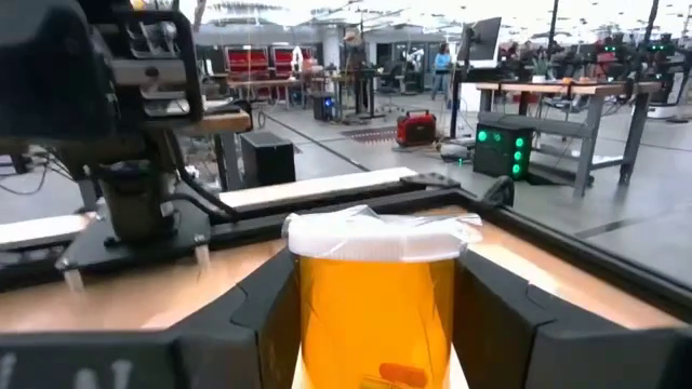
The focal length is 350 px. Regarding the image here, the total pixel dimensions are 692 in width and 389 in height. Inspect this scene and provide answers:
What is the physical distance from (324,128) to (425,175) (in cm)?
445.1

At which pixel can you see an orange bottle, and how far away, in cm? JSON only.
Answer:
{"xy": [376, 308], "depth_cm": 8.6}

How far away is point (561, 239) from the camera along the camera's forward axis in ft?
1.06

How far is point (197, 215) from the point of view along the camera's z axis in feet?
1.25

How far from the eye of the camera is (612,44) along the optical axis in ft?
9.10

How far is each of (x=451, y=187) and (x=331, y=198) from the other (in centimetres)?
15.9

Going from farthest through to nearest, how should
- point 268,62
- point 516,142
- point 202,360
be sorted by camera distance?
point 268,62
point 516,142
point 202,360

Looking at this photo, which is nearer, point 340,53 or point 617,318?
point 617,318

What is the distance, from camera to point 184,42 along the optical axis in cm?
19.0

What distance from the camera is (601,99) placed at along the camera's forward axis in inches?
98.20

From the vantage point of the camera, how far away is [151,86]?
19.2 centimetres

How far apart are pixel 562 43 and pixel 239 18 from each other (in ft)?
12.28

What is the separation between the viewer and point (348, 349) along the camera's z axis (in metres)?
0.09

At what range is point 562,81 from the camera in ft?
9.07

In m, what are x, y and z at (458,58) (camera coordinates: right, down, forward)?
(1.165, -1.375, 3.529)

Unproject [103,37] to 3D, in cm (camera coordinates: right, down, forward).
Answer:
(-12.1, -7.9, 17.3)

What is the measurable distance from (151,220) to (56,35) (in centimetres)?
22.2

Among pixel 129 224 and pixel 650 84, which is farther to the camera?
pixel 650 84
